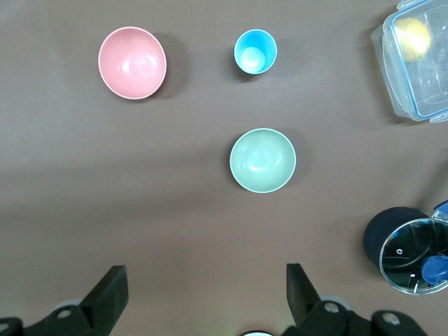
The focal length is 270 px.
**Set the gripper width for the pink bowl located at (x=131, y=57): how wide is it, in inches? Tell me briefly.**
The pink bowl located at (x=131, y=57) measures 5.3 in across.

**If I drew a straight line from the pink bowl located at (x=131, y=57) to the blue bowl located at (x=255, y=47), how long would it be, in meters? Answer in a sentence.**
The blue bowl located at (x=255, y=47) lies at a distance from the pink bowl located at (x=131, y=57) of about 0.259 m.

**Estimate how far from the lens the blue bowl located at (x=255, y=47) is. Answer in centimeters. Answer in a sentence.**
The distance between the lens and the blue bowl located at (x=255, y=47) is 55.2 cm.

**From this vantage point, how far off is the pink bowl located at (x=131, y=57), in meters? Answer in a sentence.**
The depth of the pink bowl located at (x=131, y=57) is 0.560 m.

